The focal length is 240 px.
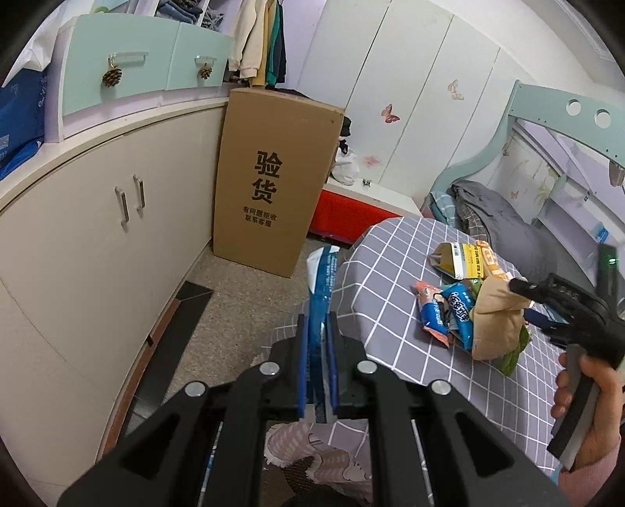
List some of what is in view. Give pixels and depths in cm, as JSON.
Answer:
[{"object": "bench", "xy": [391, 250], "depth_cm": 34.9}, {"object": "blue wrapper", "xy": [322, 285], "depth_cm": 12.1}]

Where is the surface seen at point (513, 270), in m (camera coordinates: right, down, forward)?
(0.531, 0.026, 0.477)

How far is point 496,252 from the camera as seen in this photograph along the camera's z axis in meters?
1.02

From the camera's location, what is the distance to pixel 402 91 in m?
1.17

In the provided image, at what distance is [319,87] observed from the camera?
121.8cm

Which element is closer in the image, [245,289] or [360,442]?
[360,442]

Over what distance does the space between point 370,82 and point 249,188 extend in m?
1.04

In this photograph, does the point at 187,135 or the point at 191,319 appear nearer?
the point at 187,135

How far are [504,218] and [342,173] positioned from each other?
1.05 metres

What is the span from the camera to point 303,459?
355mm

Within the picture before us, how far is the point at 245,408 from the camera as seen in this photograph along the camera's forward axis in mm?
55

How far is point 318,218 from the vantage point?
4.689 ft

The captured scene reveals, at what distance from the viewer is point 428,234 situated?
43.5 centimetres

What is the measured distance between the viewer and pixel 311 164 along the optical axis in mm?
872

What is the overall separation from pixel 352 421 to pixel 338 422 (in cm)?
1.6

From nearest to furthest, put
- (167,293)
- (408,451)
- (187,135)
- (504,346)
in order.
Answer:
1. (408,451)
2. (504,346)
3. (187,135)
4. (167,293)

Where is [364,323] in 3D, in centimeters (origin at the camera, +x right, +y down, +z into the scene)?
(5.0, 6.3, 23.0)

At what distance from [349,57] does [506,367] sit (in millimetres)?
1625
